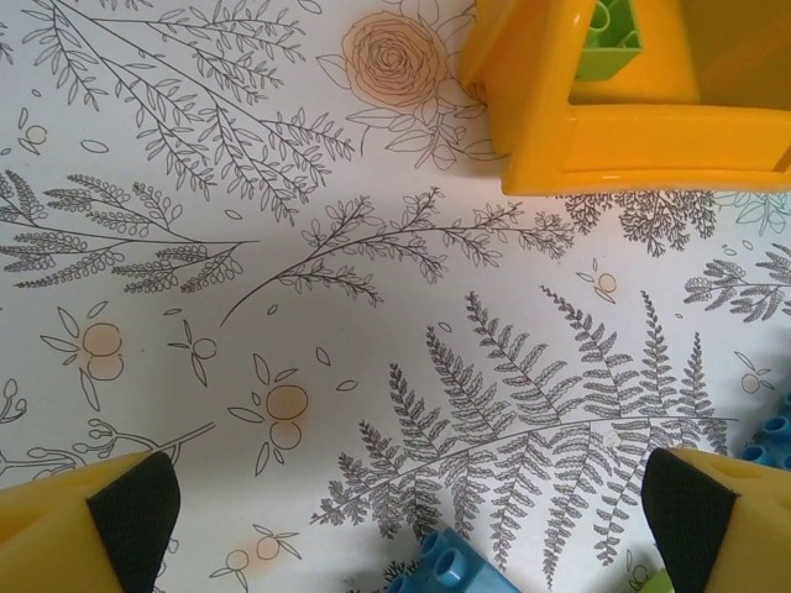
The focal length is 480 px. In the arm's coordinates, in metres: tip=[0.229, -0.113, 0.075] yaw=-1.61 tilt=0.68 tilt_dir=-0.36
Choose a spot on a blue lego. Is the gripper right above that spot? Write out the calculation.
Blue lego: at (451, 567)
Going straight down, the gripper lands at: (358, 441)
Gap right in the picture ≈ 0.021 m
Gap up in the picture ≈ -0.031 m
Picture right, in the arm's axes = (cos(yaw), sin(yaw)) = (cos(-1.61), sin(-1.61)) = (-0.039, -0.999)
Picture up, in the arm's axes = (-sin(yaw), cos(yaw)) = (0.999, -0.039)
Move = gap right × picture right + gap up × picture up = 0.021 × (-0.039, -0.999) + (-0.031) × (0.999, -0.039) = (-0.032, -0.020) m
New position = tip + move = (0.229, -0.113) + (-0.032, -0.020) = (0.197, -0.133) m
Distance to move = √((-0.032)² + (-0.020)²) = 0.038 m
Lined up (within 0.02 m)? 0.038 ≥ 0.02, so no
